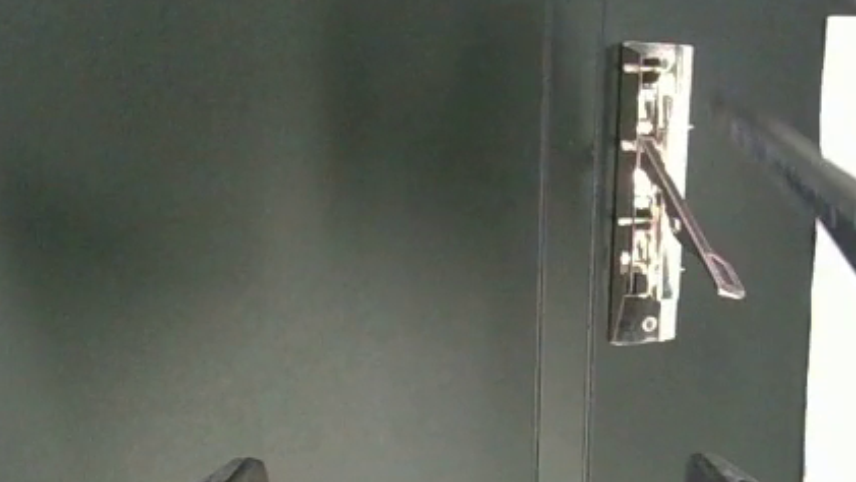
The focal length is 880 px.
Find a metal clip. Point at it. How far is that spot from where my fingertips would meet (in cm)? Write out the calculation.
Where the fingertips would meet: pixel (472, 475), depth ≈ 14.9 cm
Metal clip: pixel (645, 220), depth ≈ 29.7 cm
Forward = object depth - fingertip depth = 29.7 - 14.9 = 14.8 cm
Right of the fingertips ≈ 5.7 cm
Down from the fingertips ≈ -6.7 cm
Straight-line distance = √(forward² + right² + down²) = √(14.8² + 5.7² + (-6.7)²) = 17.2 cm
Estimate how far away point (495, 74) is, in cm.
26.1
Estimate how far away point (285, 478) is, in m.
0.261
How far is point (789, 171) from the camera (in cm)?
20.0
